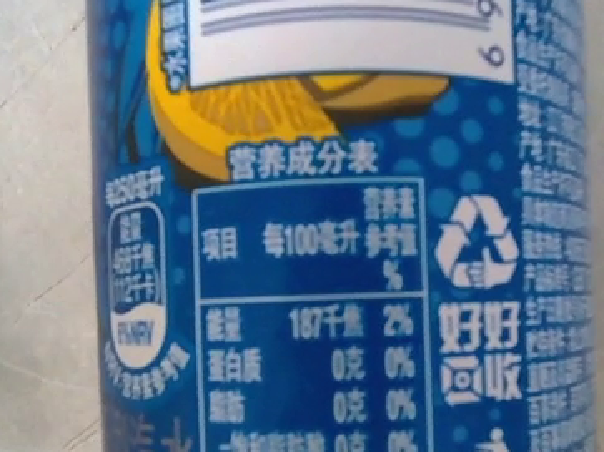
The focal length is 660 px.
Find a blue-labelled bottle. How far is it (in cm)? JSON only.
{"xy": [341, 193], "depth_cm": 5.9}
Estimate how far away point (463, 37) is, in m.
0.062
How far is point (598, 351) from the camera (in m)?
0.099
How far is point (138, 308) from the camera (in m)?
0.064
